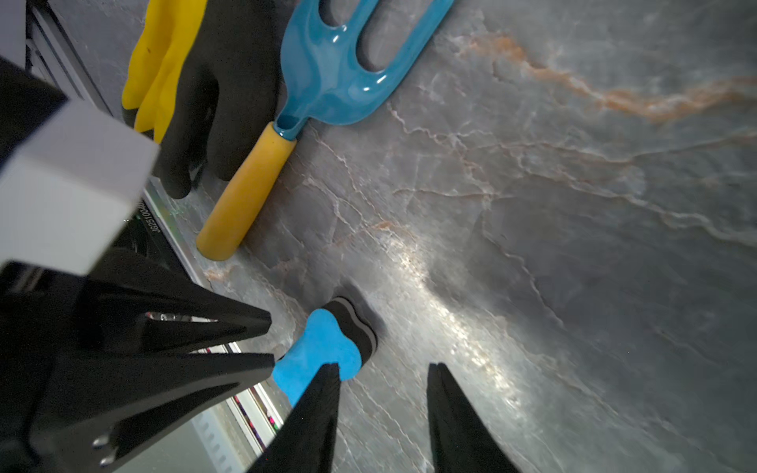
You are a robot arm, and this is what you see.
Gripper-view vertical move to the yellow glove @ 172,65 - up
gripper centering move for the blue hand rake @ 327,82 - 28 mm to the left, then 90 mm up
the yellow glove @ 172,65 horizontal offset from tool tip - 128 mm to the left
